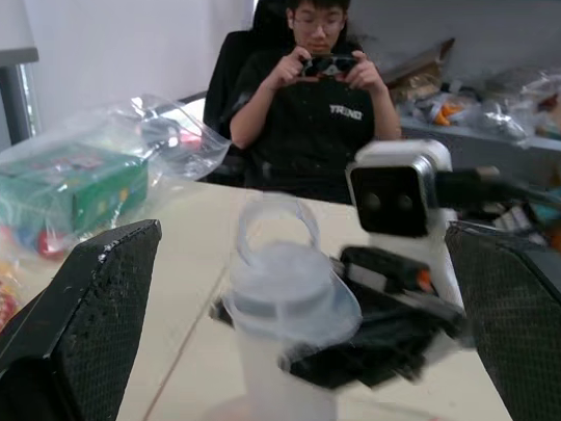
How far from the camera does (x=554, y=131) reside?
1.410 m

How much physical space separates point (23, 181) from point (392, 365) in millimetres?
479

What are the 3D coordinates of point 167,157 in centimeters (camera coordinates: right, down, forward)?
(-18.6, -8.7, 66.8)

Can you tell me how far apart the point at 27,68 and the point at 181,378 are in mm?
824

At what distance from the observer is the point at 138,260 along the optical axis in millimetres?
87

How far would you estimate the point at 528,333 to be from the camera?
0.073 meters

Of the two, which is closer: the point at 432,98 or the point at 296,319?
the point at 296,319

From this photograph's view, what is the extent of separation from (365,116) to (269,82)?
264 millimetres

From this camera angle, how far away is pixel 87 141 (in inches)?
24.13

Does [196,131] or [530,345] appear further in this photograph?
[196,131]

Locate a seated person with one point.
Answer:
[313, 99]

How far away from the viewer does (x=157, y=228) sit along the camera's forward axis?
0.101m

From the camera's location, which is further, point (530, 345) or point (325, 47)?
point (325, 47)

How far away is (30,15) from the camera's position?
834 mm

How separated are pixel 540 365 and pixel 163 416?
32.3cm

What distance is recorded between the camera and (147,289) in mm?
92

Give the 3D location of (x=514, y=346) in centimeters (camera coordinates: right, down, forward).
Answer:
(4.3, 2.5, 7.7)

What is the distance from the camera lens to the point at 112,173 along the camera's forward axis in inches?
21.28
